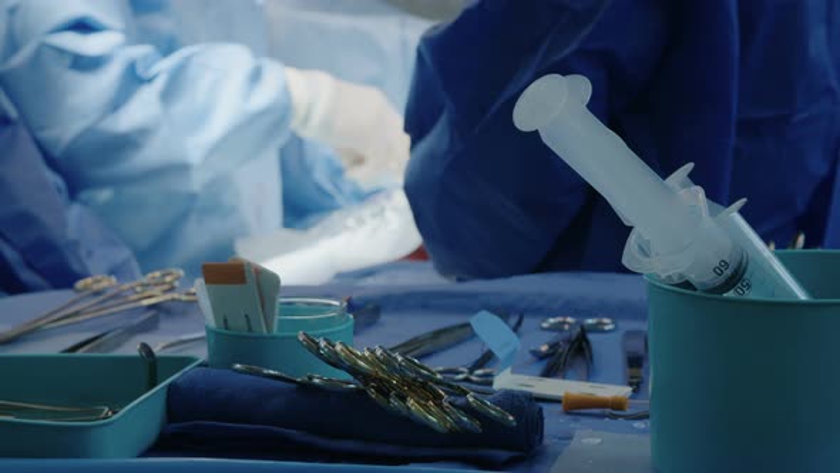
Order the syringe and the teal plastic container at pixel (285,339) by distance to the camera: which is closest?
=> the syringe
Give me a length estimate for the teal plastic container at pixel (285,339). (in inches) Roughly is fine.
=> 3 inches
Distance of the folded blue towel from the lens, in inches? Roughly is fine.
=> 26 inches
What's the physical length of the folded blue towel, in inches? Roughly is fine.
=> 7 inches
